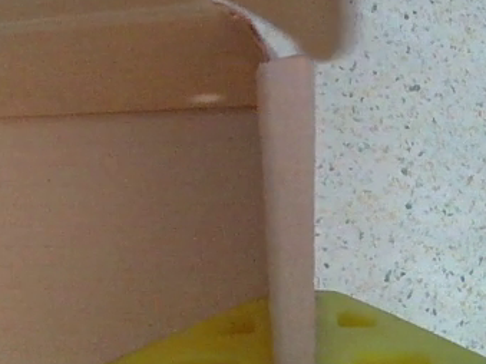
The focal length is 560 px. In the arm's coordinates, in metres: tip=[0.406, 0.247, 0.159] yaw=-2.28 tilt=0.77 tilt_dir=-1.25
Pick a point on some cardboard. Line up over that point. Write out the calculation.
Cardboard: at (45, 146)
Spot straight below the gripper: (193, 288)
Gap right in the image ≈ -0.036 m
Gap up in the image ≈ 0.038 m
Image right, in the arm's axes = (cos(yaw), sin(yaw)) = (cos(-2.28), sin(-2.28)) = (-0.651, -0.759)
Image up, in the arm's axes = (-sin(yaw), cos(yaw)) = (0.759, -0.651)
Move = gap right × image right + gap up × image up = -0.036 × (-0.651, -0.759) + 0.038 × (0.759, -0.651) = (0.052, 0.003) m
Goal = tip + move = (0.406, 0.247) + (0.052, 0.003) = (0.458, 0.250) m
Distance to move = √(0.052² + 0.003²) = 0.052 m
Lined up already (within 0.02 m)? 0.052 ≥ 0.02, so no
